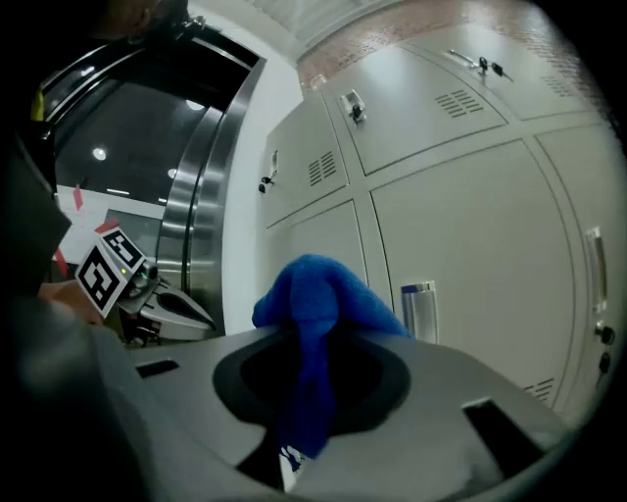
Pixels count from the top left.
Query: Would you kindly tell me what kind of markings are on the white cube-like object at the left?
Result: Black-and-white square marker patterns
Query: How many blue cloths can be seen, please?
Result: Just one
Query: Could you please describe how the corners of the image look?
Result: The corners are dark, with the view fading to black around the edges.
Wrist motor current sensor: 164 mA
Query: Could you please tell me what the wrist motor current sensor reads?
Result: 164 mA
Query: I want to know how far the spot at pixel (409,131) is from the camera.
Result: 17.3 cm
